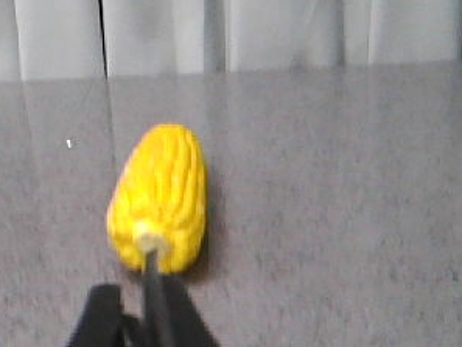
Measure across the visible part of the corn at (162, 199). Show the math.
Actual span ≈ 4.9 cm
Opposite edges: (112, 199), (204, 199)
Span in the image = 204 − 112 = 92 px
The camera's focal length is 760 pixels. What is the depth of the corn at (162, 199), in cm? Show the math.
Depth = focal length × actual span ÷ span in the image = 760 × 4.9 ÷ 92 = 40.5 cm
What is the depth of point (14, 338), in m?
0.36
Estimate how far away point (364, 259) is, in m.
0.41
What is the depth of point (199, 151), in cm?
48.3
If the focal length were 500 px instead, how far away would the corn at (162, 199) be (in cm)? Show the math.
Depth = focal length × actual span ÷ span in the image = 500 × 4.9 ÷ 92 = 26.6 cm
